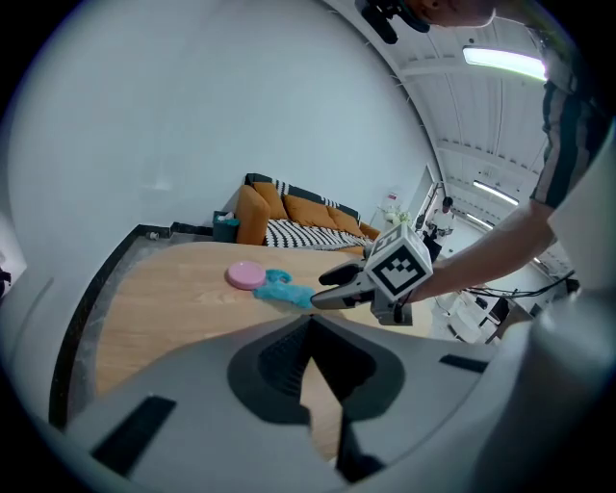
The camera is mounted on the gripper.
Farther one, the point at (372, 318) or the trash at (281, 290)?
point at (372, 318)
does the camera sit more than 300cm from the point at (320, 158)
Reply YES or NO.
NO
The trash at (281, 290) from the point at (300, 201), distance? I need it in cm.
110.9
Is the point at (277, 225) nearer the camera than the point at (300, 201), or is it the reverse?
point at (277, 225)
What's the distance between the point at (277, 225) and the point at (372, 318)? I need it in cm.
77.8
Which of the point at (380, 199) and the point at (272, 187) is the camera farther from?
point at (380, 199)
